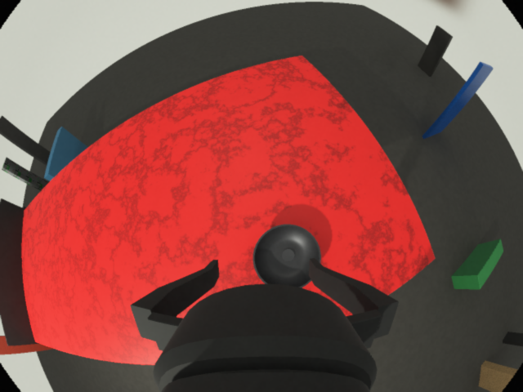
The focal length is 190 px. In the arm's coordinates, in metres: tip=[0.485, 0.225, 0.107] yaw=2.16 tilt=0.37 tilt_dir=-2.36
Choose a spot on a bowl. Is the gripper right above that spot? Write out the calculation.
Bowl: pixel (274, 260)
Going straight down, the gripper lands at: (272, 264)
Offset right in the picture ≈ 0.004 m
Offset up in the picture ≈ 0.006 m
Picture right, in the arm's axes = (cos(yaw), sin(yaw)) = (cos(2.16), sin(2.16)) = (-0.556, 0.831)
Picture up, in the arm's axes = (-sin(yaw), cos(yaw)) = (-0.831, -0.556)
Move = offset right · picture right + offset up · picture up = 0.004 · (-0.556, 0.831) + 0.006 · (-0.831, -0.556) = (-0.007, 0.000) m
Target = tip + move = (0.485, 0.225) + (-0.007, 0.000) = (0.478, 0.225) m
Distance to move = √((-0.007)² + 0.000²) = 0.007 m
Lined up (within 0.02 m)? 0.007 < 0.02, so yes
